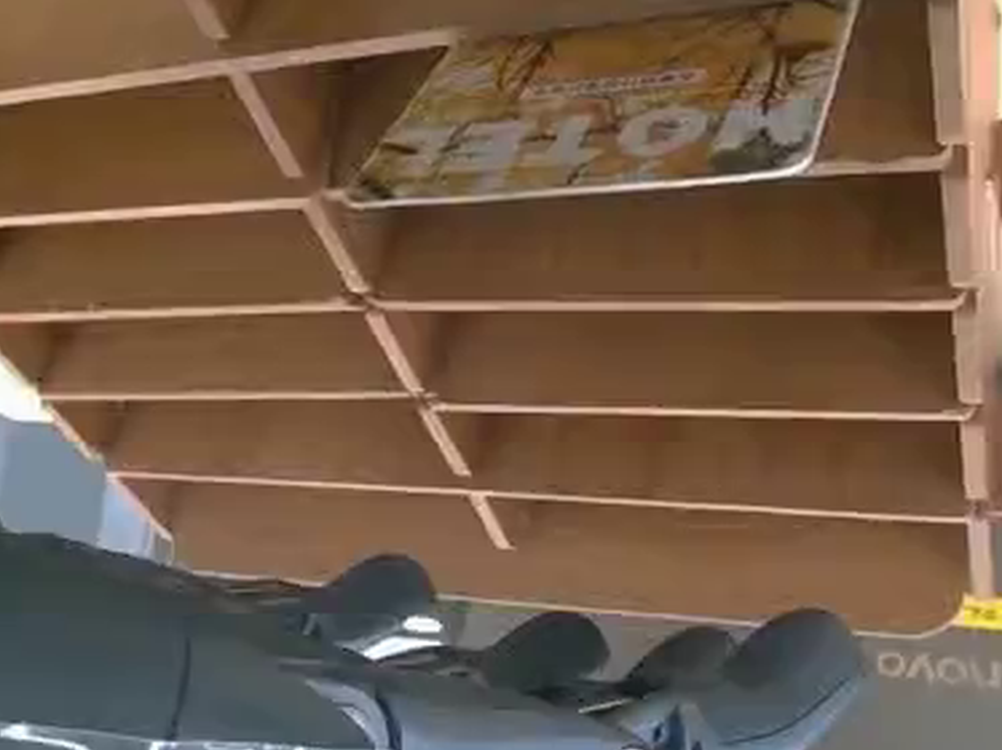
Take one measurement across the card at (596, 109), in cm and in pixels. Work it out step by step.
Actual size ≈ 5.1 cm
Endpoints: (382, 135), (837, 82)
Size in the image = √((837 - 382)² + (135 - 82)²) = 458 px
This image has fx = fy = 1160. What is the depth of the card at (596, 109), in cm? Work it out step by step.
Depth = focal length · actual size / size in the image = 1160 · 5.1 / 458 = 12.9 cm
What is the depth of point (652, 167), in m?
0.11
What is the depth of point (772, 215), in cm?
17.3
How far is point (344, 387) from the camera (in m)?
0.21
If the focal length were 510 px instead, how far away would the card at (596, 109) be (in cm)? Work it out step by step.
Depth = focal length · actual size / size in the image = 510 · 5.1 / 458 = 5.7 cm
